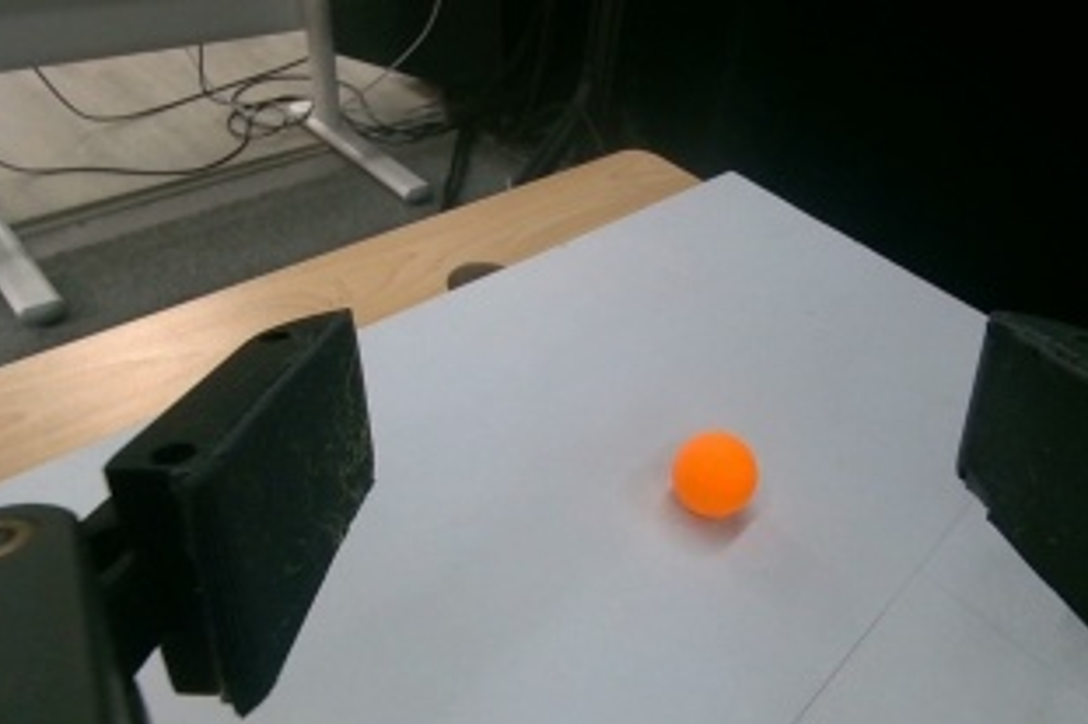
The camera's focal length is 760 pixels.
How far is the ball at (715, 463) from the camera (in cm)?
34.5
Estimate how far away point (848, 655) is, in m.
0.327
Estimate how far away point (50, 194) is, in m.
1.612
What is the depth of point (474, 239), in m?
0.549
